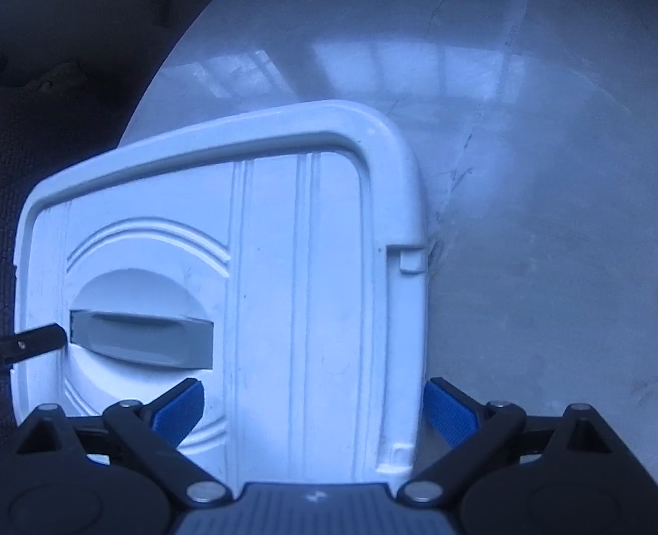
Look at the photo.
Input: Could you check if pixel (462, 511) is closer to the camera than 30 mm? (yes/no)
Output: no
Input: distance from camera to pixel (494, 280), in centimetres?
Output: 17 cm
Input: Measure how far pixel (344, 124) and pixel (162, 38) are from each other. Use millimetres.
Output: 558 mm
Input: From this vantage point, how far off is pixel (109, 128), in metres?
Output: 0.55 m
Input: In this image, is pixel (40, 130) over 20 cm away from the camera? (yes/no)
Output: yes
